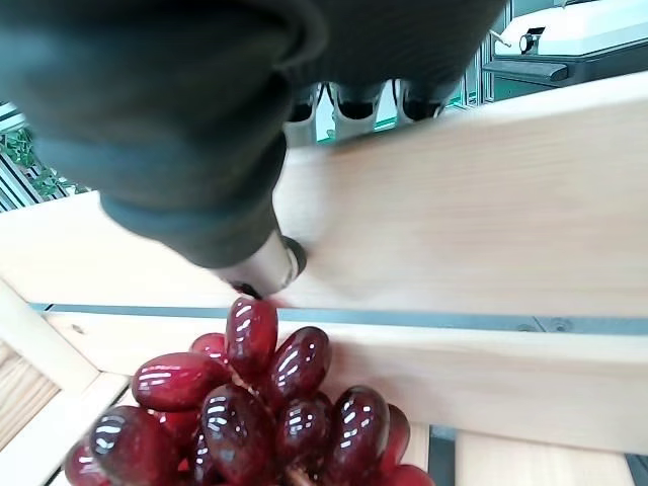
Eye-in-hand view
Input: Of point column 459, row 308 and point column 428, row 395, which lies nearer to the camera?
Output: Point column 459, row 308.
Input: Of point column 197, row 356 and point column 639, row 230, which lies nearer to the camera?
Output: Point column 639, row 230.
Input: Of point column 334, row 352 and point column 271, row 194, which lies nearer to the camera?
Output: Point column 271, row 194.
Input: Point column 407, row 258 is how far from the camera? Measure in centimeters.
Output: 11 cm.
